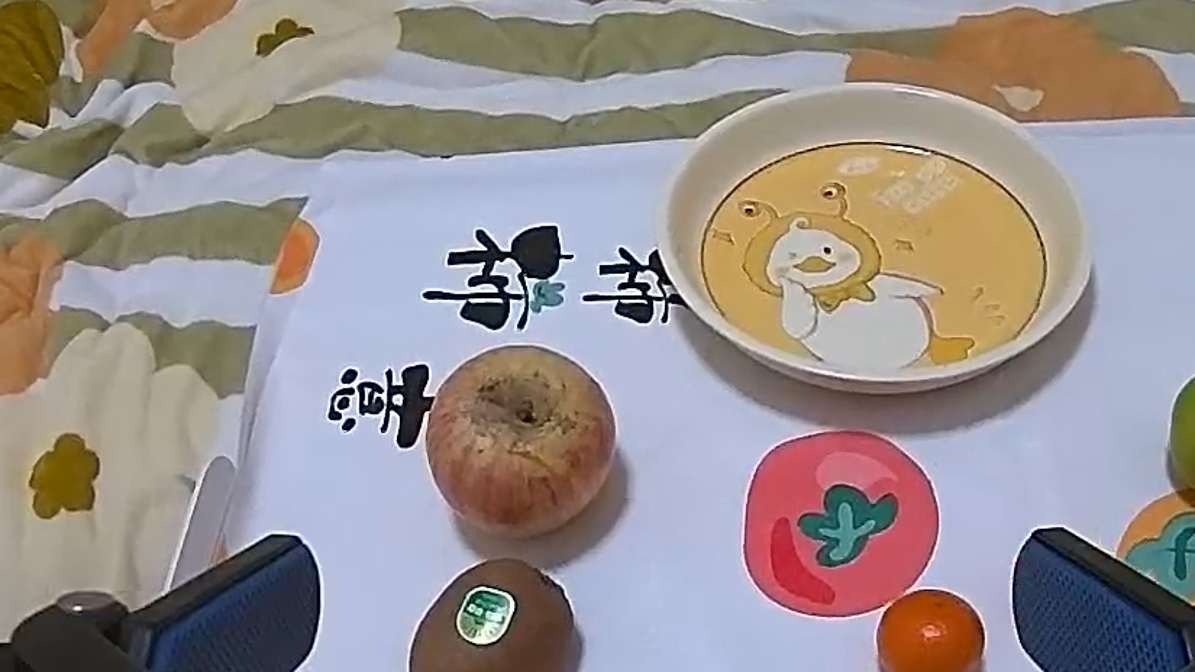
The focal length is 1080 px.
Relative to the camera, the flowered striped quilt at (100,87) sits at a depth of 1001 mm.
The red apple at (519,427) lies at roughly 380 mm from the camera.
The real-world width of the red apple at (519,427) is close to 70 mm.
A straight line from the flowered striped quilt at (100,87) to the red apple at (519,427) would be 860 mm long.
